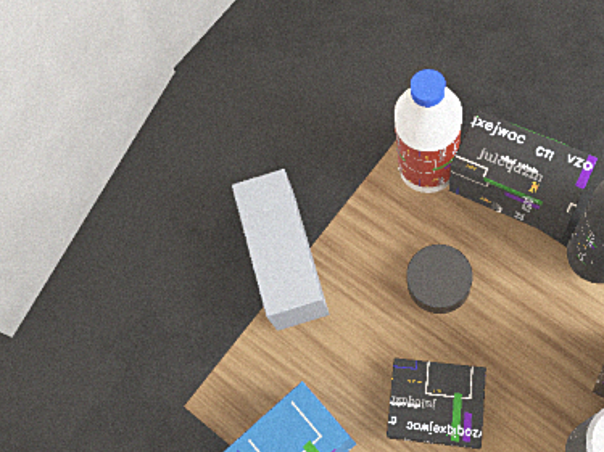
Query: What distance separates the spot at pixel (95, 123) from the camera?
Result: 87.8 cm
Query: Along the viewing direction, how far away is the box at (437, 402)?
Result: 80.6 cm
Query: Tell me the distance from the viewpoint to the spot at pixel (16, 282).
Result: 87.1 cm
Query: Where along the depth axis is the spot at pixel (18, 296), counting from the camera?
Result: 88.6 cm
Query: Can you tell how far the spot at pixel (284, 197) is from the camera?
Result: 84.9 cm
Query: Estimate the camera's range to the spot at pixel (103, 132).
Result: 90.0 cm
